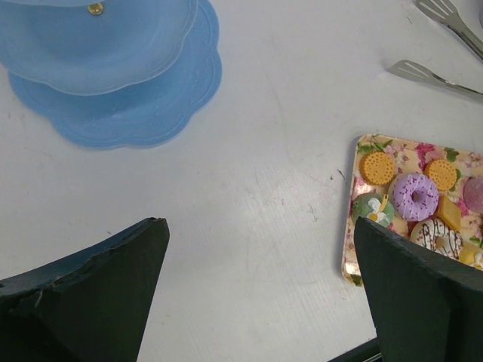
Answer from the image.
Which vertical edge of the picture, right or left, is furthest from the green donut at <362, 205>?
left
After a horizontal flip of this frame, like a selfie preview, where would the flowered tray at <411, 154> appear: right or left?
left
